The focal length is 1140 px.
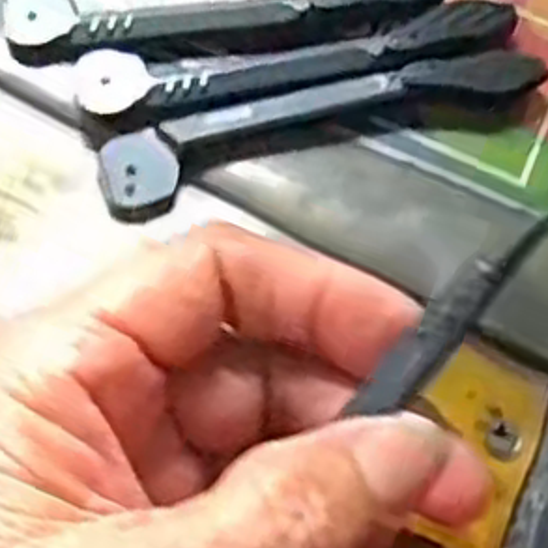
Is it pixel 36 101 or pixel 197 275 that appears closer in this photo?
pixel 197 275

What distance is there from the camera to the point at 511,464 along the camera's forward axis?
244mm

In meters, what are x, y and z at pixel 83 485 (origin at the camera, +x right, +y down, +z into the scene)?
(-0.029, 0.032, 0.173)

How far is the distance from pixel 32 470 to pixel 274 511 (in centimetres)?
3.6

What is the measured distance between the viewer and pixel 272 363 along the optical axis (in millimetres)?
205

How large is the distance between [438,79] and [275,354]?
94mm

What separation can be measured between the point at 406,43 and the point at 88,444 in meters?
0.137

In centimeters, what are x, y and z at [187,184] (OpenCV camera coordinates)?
(-2.0, -2.1, 26.0)

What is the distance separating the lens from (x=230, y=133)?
0.847 feet

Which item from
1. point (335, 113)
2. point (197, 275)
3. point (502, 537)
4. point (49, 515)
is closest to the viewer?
point (49, 515)

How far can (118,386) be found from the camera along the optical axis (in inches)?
7.19

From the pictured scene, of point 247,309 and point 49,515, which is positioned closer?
point 49,515

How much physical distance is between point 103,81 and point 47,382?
0.103m

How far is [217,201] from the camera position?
0.855 feet

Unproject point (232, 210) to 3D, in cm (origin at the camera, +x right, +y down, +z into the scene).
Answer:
(-0.9, -1.5, 26.1)

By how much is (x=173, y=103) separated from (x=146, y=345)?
0.287ft

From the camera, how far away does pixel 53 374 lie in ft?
0.575

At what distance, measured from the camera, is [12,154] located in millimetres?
258

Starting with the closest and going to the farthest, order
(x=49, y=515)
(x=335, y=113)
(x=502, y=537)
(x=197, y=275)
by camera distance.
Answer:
(x=49, y=515) < (x=197, y=275) < (x=502, y=537) < (x=335, y=113)

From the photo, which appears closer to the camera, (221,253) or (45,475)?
(45,475)

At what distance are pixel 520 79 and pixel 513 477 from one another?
0.093 metres

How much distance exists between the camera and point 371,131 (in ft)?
0.877

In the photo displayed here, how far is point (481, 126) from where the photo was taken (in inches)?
10.65
